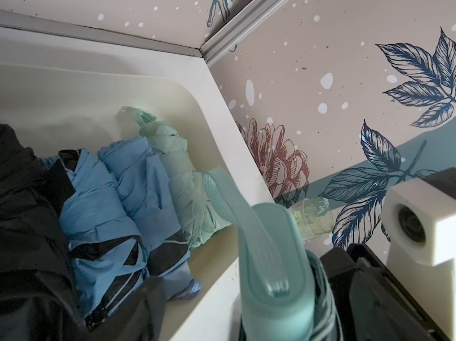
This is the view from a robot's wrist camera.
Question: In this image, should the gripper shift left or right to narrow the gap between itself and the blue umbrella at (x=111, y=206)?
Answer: Left.

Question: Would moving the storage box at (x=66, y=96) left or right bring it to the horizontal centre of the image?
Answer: Right.

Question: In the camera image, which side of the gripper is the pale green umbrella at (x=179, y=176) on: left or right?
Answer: Left.

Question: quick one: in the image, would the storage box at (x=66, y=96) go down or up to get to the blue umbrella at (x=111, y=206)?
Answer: Down.

